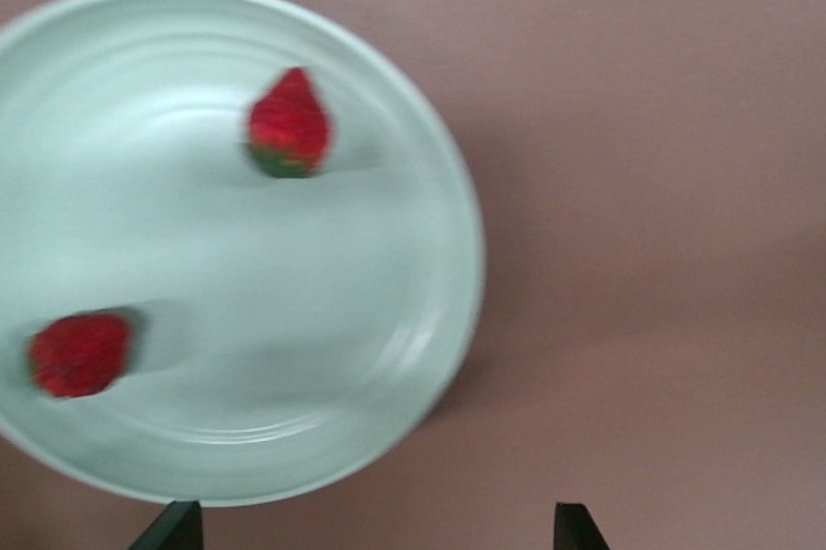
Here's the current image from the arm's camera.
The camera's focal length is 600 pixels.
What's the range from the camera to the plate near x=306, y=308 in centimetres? Approximately 24.8 centimetres.
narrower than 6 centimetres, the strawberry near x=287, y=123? Yes.
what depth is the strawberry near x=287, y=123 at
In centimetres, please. The strawberry near x=287, y=123 sits about 20.0 centimetres away.
